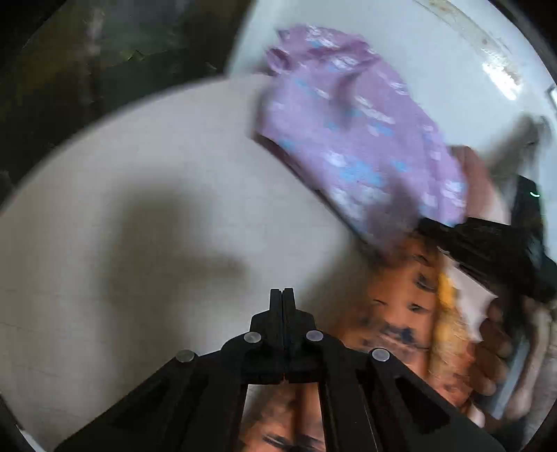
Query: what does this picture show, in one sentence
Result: A blurry close-up of a black gripper near a beige surface, with a purple patterned cloth and a crumpled rust-brown item beside it.
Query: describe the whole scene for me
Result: A smooth beige surface fills most of the left and middle, with a dark area in the top left corner. Along the right side are a purple patterned cloth and a rumpled rust-brown item with shiny creases. Black gripper parts with visible screws show at the bottom and right edges, and much of the view is blurry.
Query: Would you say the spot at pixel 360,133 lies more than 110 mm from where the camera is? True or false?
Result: true
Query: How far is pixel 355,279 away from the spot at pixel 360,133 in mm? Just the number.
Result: 198
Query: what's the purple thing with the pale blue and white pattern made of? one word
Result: Fabric
